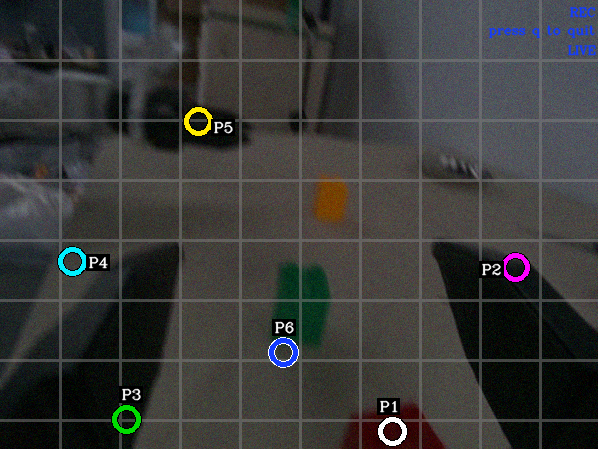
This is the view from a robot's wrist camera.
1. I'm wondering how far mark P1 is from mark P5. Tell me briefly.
Around 0.315 metres.
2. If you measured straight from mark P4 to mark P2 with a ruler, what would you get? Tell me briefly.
roughly 0.304 metres
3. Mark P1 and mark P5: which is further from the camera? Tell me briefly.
Looks like mark P5.
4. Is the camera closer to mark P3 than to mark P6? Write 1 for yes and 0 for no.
1
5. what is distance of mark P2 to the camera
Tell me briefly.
Looks like 0.076 metres.
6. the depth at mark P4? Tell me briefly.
0.285 metres, roughly.
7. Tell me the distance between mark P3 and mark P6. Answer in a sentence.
That's roughly 0.174 metres.
